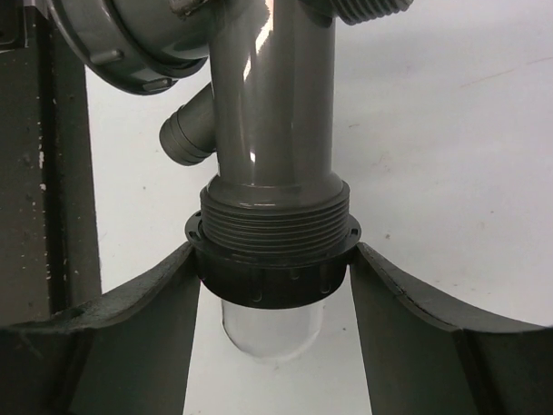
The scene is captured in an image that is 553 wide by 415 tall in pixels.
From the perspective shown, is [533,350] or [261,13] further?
[261,13]

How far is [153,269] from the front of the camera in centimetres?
11.0

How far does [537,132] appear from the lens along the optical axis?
0.335m

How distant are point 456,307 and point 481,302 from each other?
27.8cm

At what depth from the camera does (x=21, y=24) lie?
32.6cm

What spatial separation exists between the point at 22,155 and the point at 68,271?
110 millimetres

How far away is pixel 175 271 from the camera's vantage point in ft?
0.356

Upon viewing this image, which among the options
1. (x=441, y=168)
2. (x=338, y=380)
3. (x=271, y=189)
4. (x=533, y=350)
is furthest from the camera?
(x=441, y=168)

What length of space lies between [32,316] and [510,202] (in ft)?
1.420

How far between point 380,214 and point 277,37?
0.242m

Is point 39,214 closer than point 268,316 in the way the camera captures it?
No

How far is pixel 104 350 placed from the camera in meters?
0.065

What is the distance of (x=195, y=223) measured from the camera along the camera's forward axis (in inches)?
5.74

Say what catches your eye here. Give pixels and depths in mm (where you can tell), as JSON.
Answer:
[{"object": "grey pipe", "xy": [276, 107], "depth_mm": 108}, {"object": "black ribbed nut", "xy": [271, 261], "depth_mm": 120}, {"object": "clear cap", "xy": [271, 329]}, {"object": "small barbed branch", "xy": [187, 138], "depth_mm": 134}]

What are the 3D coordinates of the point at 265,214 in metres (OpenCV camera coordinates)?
(-0.004, 0.002, 0.119)

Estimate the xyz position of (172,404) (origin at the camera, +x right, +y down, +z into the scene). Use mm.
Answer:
(-31, 59, 105)

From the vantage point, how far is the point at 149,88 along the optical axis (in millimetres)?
141

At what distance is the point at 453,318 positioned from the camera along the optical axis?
71 millimetres
